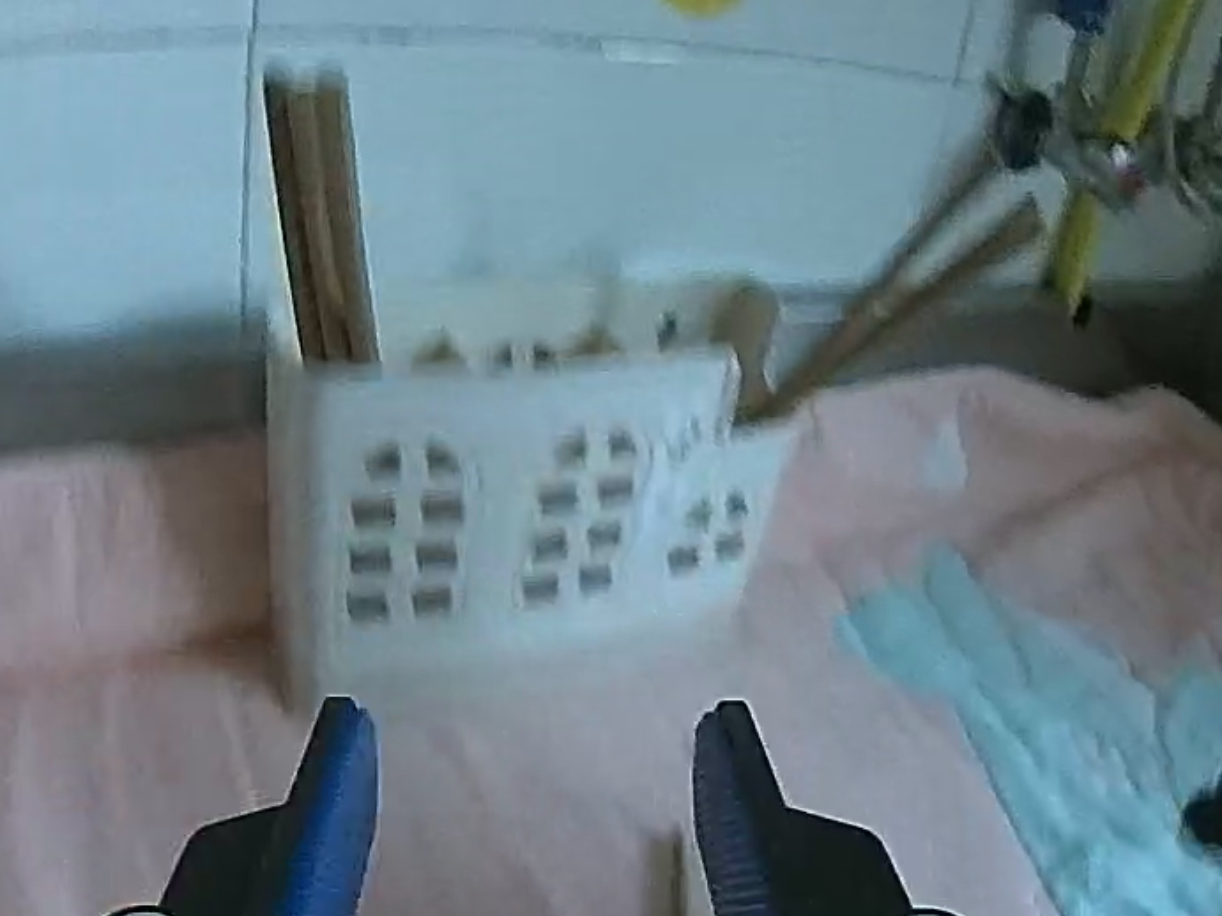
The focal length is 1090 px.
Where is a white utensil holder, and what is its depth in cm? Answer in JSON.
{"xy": [557, 490], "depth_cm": 36.4}
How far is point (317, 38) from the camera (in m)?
0.357
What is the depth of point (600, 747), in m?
0.393
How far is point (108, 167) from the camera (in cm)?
35.0
